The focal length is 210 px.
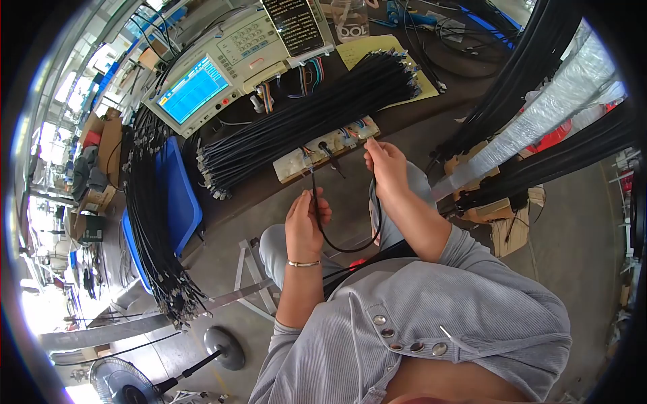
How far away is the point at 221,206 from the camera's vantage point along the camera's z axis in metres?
0.452

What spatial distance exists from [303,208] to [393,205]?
0.522 ft

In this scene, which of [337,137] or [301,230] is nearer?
[301,230]

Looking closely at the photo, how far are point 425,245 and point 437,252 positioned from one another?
1.09 inches

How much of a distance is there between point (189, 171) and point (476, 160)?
70.8 cm

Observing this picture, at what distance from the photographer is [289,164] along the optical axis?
16.35 inches

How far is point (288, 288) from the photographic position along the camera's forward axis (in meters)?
0.360

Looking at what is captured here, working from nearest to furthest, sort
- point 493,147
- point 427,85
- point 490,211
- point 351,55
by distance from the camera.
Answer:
point 493,147 < point 427,85 < point 351,55 < point 490,211

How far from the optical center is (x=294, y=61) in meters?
0.338

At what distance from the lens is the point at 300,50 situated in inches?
12.65

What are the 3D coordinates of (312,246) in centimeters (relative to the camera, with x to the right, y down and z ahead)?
(-3.1, 6.6, 36.5)

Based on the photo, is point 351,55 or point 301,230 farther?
point 351,55

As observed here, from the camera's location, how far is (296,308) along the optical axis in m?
0.348

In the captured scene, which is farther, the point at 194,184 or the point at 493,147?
the point at 194,184

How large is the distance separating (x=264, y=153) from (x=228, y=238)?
3.371 ft

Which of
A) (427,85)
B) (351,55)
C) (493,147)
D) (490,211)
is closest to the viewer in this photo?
(493,147)

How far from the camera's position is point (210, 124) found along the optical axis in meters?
0.491

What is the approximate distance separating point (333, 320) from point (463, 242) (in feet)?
0.871

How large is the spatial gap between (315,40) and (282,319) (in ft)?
1.796

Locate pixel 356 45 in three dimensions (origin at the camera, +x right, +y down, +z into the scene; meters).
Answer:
(0.072, -0.449, 0.430)

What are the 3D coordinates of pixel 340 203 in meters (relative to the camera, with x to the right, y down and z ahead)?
(0.056, -0.033, 1.114)

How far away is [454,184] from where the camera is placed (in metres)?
0.467

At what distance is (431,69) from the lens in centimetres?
38.8
